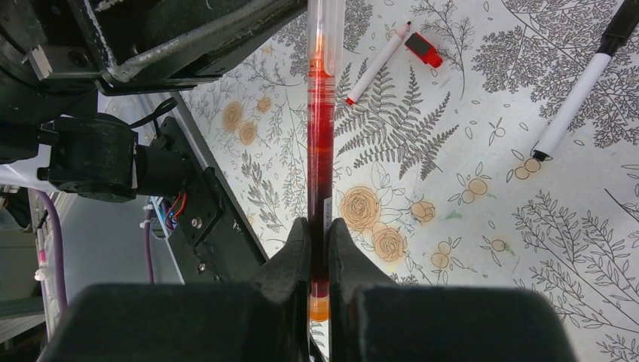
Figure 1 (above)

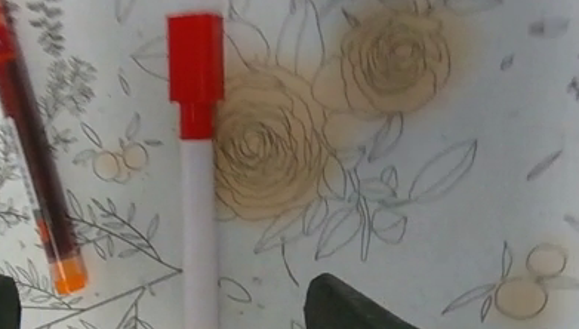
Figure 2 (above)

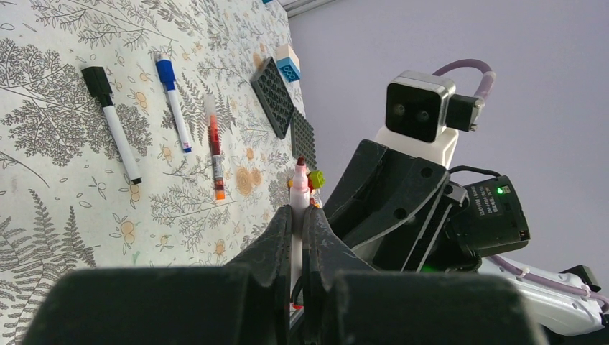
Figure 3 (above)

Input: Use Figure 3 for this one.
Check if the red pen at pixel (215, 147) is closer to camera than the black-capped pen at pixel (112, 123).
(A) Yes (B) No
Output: (B) No
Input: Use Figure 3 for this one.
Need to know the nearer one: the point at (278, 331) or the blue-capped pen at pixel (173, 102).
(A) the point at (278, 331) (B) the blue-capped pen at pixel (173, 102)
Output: (A) the point at (278, 331)
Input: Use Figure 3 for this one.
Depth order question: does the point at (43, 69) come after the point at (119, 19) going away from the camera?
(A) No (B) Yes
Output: (A) No
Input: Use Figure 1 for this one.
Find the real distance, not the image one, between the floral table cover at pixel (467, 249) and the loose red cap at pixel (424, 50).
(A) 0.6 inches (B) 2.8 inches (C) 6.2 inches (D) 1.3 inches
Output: (C) 6.2 inches
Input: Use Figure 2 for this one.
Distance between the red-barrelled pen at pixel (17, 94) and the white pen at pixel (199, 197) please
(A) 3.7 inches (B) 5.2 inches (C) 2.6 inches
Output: (C) 2.6 inches
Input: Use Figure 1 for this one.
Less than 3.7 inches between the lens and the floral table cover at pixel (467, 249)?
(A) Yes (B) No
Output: (B) No
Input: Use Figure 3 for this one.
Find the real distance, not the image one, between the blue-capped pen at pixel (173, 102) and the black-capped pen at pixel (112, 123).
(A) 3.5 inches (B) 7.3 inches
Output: (A) 3.5 inches
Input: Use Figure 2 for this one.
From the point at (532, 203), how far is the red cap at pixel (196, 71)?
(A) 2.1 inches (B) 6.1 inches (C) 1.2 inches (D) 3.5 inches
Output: (D) 3.5 inches
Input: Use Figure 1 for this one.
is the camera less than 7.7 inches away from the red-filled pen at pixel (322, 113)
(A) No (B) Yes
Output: (B) Yes
